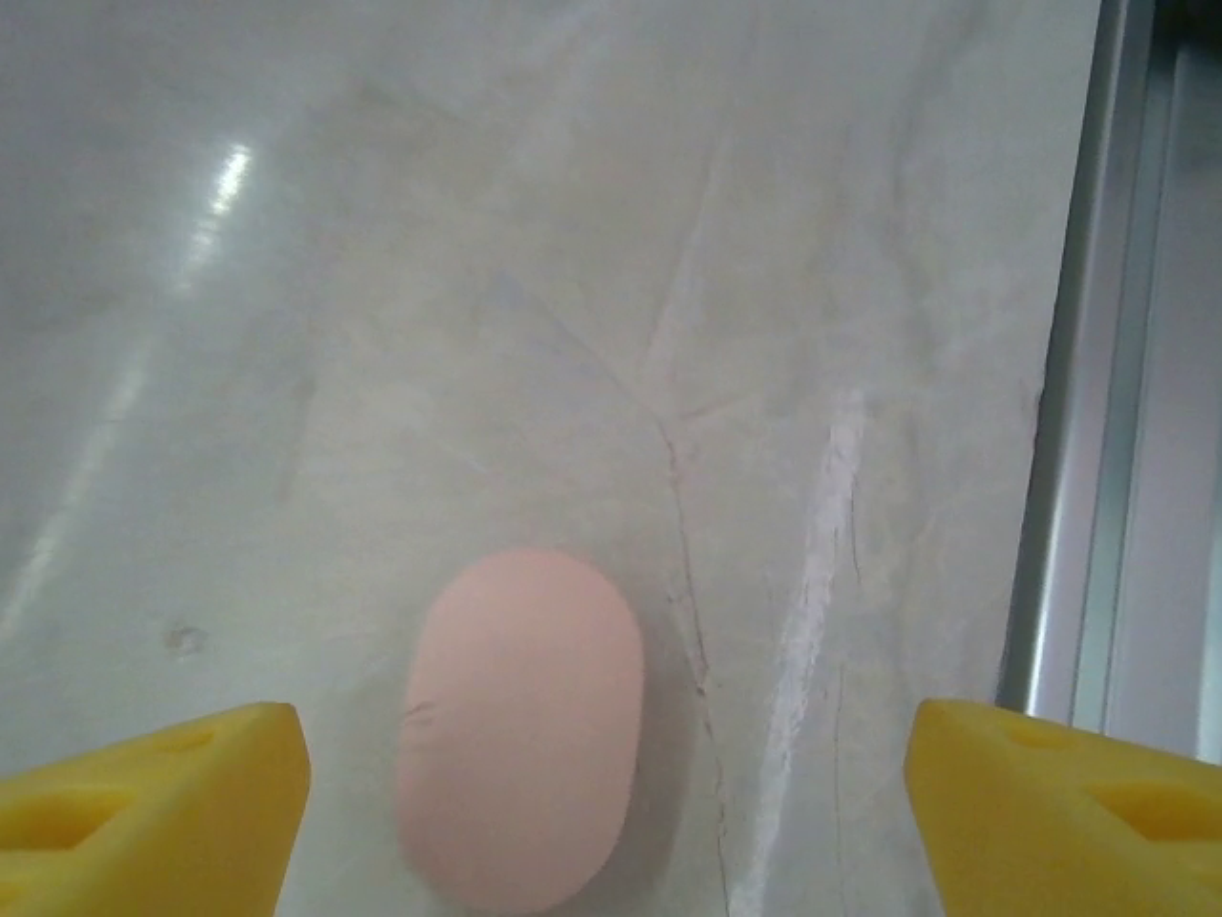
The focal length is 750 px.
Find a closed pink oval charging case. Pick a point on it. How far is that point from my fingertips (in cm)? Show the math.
Where the fingertips would meet: at (606, 744), depth ≈ 9.3 cm
Closed pink oval charging case: at (520, 726), depth ≈ 12.4 cm
Forward = object depth - fingertip depth = 12.4 - 9.3 = 3.1 cm
Right of the fingertips ≈ -1.4 cm
Down from the fingertips ≈ 0.9 cm
Total distance = sqrt(forward^2 + right^2 + down^2) = sqrt(3.1^2 + (-1.4)^2 + 0.9^2) = 3.5 cm
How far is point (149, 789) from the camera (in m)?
0.073
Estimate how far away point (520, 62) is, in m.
0.182
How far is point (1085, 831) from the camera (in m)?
0.065
